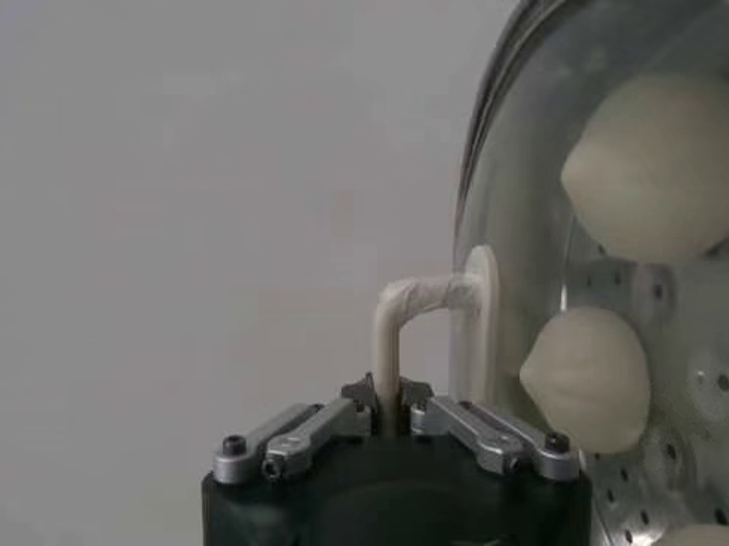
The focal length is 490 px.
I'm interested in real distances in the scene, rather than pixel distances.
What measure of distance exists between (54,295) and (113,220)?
0.09 meters

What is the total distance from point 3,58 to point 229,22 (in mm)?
207

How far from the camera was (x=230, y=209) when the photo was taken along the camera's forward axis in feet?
1.49

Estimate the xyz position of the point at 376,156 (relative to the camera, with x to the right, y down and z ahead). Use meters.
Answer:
(0.011, -0.110, 0.465)

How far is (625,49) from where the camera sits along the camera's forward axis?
19.5cm

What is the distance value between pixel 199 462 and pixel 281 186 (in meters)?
0.27

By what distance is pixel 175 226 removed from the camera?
0.45m

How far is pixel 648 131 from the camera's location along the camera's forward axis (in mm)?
183

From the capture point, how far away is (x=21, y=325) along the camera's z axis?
44.5 cm

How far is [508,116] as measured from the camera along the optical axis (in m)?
0.24

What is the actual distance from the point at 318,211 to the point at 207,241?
107 millimetres

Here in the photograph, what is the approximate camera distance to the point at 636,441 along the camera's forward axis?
24.1 cm

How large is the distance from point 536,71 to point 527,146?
4.3cm

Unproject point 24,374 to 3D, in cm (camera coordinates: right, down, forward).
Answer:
(-31.8, 9.5, 44.6)

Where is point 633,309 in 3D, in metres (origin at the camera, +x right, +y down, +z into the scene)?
(0.136, 0.018, 0.248)

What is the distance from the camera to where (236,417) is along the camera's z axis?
1.489 feet

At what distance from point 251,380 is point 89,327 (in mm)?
158

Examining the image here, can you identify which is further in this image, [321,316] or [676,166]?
[321,316]

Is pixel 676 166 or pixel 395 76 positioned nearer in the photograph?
pixel 676 166

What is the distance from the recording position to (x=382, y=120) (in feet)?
1.52

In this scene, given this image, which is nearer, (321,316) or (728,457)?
(728,457)
